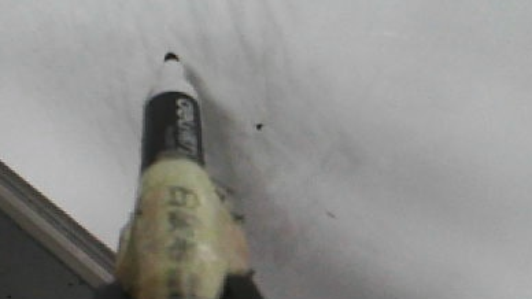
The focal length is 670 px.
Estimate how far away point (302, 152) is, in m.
0.191
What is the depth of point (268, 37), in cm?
18.4
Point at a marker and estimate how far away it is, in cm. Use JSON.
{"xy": [181, 246], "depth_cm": 11.7}
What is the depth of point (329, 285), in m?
0.201
